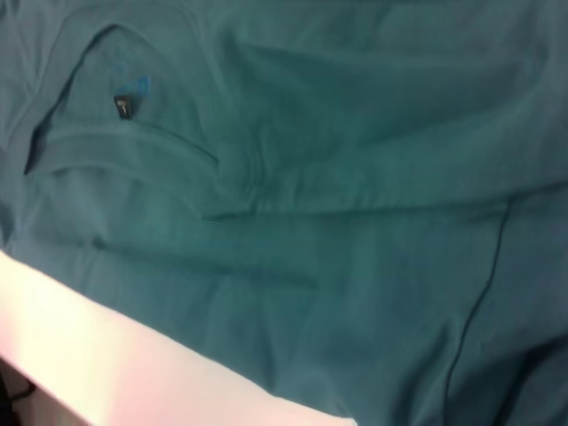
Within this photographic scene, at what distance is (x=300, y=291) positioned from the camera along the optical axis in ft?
0.914

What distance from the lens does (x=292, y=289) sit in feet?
0.922

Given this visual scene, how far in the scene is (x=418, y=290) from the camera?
0.808 feet

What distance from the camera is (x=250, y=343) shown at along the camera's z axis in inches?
11.56

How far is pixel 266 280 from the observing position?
29.1 centimetres

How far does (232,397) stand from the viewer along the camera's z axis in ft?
1.073

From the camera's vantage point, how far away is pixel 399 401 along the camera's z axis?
0.802 feet
